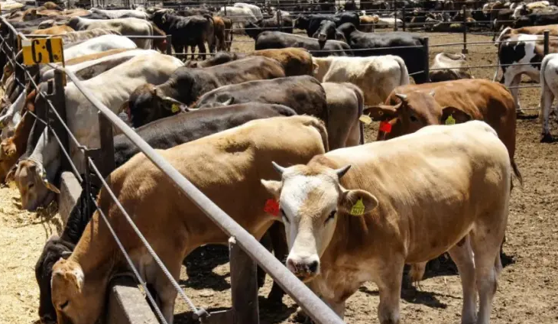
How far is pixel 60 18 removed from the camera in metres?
22.2

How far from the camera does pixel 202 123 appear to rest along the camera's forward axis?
663cm

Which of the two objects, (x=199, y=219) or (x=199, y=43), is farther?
(x=199, y=43)

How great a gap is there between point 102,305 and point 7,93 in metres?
8.99

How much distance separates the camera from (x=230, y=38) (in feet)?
98.4

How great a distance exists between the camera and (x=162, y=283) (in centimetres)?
498

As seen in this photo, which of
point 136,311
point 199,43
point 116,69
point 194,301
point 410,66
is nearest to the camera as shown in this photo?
point 136,311

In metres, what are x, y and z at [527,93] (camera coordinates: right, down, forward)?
(5.45, -1.50, 17.15)

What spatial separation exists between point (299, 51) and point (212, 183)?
742cm

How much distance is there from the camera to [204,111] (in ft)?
22.4

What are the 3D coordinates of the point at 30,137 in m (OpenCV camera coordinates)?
(-2.77, -0.28, 8.66)

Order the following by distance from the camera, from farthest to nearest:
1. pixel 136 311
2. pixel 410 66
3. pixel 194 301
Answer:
pixel 410 66 → pixel 194 301 → pixel 136 311

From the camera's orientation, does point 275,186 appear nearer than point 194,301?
Yes

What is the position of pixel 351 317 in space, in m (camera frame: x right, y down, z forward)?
(0.56, 1.21, 6.07)

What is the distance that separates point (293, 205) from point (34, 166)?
4418mm

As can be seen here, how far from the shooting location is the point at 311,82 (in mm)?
9004

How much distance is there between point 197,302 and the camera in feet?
21.2

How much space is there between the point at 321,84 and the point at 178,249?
4694mm

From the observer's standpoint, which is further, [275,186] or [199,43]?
[199,43]

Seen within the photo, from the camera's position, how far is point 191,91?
969 cm

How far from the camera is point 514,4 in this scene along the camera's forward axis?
124 feet

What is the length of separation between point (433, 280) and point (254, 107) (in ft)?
7.34

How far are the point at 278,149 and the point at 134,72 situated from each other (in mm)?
5112
